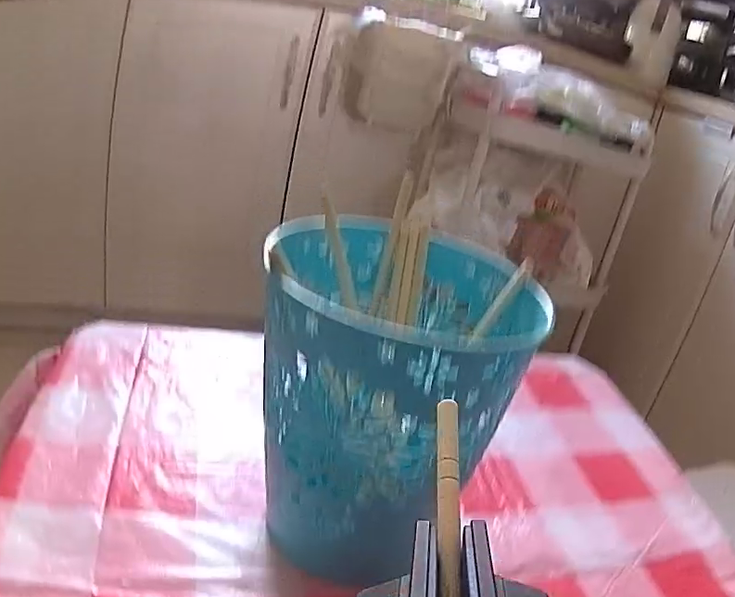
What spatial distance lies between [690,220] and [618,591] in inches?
36.47

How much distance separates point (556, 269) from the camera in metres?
1.089

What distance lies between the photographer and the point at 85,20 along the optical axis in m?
0.911

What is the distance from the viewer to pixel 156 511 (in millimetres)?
292

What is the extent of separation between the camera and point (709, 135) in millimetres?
960

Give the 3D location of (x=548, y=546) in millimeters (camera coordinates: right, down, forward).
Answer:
(112, 154, 319)

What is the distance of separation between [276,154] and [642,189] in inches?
30.89

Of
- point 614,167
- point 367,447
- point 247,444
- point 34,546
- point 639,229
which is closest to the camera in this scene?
point 367,447

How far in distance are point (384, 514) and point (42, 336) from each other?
120.3 cm

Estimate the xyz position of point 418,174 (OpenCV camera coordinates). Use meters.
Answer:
(0.095, -0.244, 1.099)

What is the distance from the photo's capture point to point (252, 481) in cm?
33.1

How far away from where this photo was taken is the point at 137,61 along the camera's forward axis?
969mm

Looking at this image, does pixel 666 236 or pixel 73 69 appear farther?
pixel 666 236

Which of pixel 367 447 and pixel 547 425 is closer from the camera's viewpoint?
pixel 367 447

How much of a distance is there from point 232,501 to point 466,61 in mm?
832

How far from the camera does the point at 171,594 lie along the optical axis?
0.245 meters

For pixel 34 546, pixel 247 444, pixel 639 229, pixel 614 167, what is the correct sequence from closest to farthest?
pixel 34 546 < pixel 247 444 < pixel 614 167 < pixel 639 229

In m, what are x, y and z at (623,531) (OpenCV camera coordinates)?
(0.174, 0.156, 0.338)

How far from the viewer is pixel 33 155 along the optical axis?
3.296 feet

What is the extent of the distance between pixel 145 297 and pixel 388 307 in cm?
101.9

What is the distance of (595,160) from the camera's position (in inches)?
35.64

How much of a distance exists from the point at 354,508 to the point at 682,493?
29.7cm

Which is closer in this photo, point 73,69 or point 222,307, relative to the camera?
point 73,69
